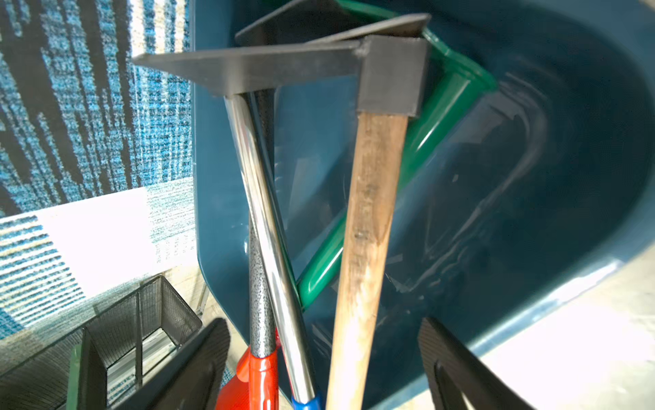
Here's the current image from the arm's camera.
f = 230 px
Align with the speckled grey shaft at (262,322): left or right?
Left.
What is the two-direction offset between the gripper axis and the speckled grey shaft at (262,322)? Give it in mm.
54 millimetres to the left and 86 millimetres down.
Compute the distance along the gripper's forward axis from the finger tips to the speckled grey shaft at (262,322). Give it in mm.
71 millimetres.
